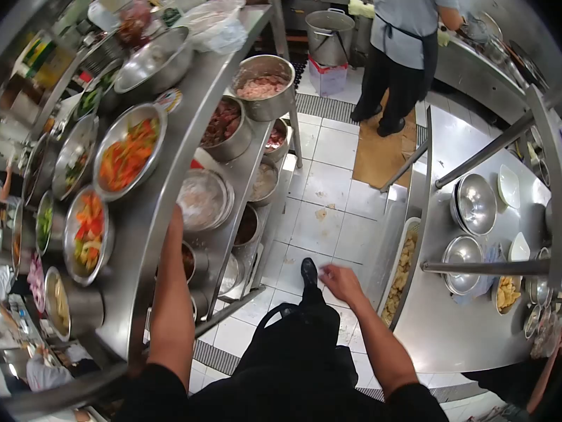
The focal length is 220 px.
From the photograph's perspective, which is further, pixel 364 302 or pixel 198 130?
pixel 364 302

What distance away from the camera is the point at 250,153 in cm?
63.4

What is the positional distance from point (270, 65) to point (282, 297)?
4.244 feet

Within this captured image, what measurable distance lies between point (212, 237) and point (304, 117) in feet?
4.48

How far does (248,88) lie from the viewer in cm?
61.8

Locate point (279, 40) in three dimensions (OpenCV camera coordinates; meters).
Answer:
(0.003, -0.506, 0.491)

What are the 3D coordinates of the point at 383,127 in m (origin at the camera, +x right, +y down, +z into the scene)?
(0.749, -0.600, 1.352)

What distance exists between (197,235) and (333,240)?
100.4cm

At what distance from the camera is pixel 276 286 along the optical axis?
1.37 metres

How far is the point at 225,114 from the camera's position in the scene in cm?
55.3

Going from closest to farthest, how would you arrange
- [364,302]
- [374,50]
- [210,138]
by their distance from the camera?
[364,302]
[210,138]
[374,50]

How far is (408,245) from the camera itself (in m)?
0.77

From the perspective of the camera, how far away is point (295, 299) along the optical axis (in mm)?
1295

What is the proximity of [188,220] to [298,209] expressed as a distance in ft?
3.27

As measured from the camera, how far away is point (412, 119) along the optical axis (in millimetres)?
1510

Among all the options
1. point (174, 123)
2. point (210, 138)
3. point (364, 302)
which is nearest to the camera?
point (174, 123)

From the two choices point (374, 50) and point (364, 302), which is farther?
point (374, 50)

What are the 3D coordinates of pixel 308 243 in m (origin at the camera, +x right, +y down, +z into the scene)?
(0.180, 0.212, 1.417)

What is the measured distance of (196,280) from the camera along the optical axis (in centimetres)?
56.5

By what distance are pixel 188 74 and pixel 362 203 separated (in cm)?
133.5

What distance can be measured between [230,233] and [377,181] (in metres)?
1.20

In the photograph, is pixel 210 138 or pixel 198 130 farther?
pixel 210 138

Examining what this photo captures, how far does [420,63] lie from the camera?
0.66 m
